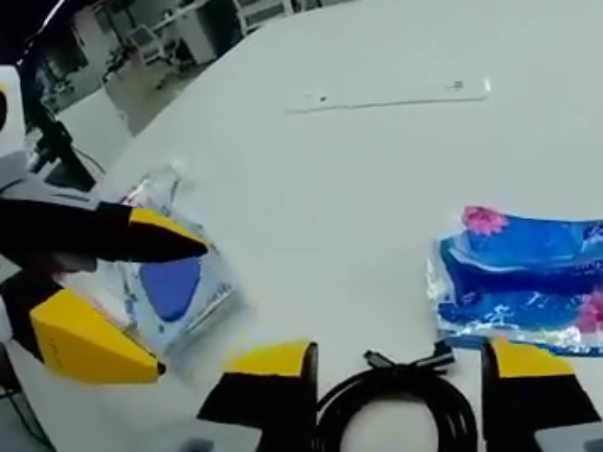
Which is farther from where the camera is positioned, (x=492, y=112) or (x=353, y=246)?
(x=492, y=112)

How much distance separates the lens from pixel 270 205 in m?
0.39

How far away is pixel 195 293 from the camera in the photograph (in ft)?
1.10

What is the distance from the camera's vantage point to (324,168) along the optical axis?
0.39 metres

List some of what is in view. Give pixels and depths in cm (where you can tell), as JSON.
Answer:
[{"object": "coiled black cable", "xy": [390, 446]}, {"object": "blue tissue pack", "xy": [534, 280], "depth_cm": 18.8}]

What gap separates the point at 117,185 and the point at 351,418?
604mm

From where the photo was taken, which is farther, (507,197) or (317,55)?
(317,55)

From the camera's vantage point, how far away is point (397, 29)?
60.0cm

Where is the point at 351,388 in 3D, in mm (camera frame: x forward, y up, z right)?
(208, -103, 26)

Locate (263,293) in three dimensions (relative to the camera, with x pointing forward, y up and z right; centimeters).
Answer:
(31.1, -5.9, -3.5)

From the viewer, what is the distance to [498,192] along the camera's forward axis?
0.884 feet

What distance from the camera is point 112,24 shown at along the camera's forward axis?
446.7 centimetres

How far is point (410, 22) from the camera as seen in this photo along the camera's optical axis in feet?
1.99

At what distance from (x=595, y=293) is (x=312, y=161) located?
32.0 centimetres

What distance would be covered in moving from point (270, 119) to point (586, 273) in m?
0.47

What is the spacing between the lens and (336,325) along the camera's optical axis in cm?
26.1

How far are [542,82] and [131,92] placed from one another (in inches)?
206.13
